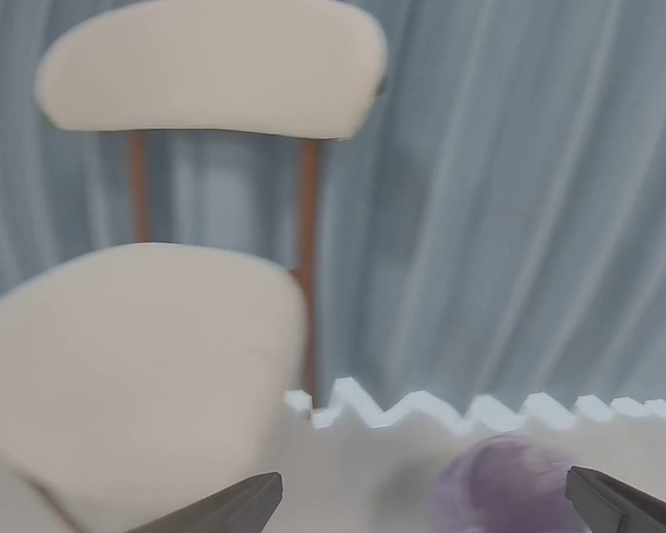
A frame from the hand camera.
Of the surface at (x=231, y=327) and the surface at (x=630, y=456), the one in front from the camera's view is the surface at (x=231, y=327).
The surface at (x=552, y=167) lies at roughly 16.8 inches from the camera.
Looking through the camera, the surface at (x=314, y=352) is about 23.4 inches away.
